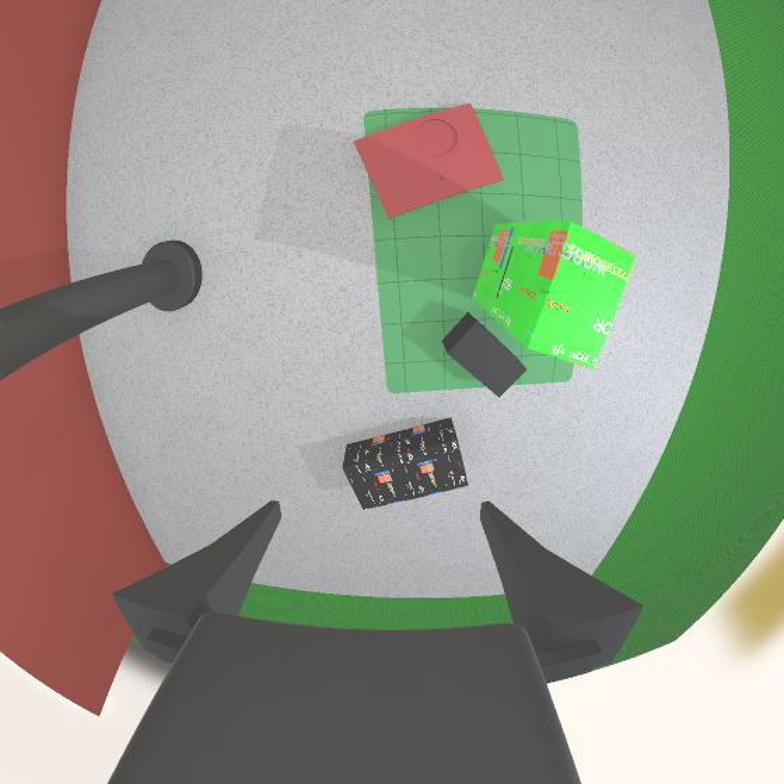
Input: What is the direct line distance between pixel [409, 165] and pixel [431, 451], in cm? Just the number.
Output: 32.6
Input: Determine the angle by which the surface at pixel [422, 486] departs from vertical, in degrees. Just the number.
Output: 90
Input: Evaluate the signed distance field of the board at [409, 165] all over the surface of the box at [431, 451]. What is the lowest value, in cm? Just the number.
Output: 25.8
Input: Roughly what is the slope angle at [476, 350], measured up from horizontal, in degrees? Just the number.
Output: 0
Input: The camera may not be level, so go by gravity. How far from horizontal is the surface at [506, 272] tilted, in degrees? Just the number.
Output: 90
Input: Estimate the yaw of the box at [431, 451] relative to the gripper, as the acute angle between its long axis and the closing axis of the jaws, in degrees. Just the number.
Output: 16
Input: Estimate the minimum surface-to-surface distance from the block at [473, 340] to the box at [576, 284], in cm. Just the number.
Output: 1.7
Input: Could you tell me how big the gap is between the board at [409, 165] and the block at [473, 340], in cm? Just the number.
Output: 13.2
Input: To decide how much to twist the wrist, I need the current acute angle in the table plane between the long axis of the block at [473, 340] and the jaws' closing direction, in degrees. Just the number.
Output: 40
